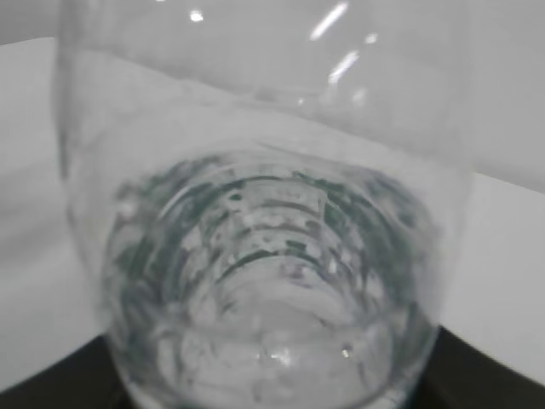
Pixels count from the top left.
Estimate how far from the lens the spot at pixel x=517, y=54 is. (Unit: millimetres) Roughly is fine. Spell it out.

three hundred eighty-three millimetres

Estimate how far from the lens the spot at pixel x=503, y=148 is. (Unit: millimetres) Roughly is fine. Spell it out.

four hundred twenty-eight millimetres

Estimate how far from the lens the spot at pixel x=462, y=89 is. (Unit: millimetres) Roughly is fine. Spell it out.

four hundred twenty-seven millimetres

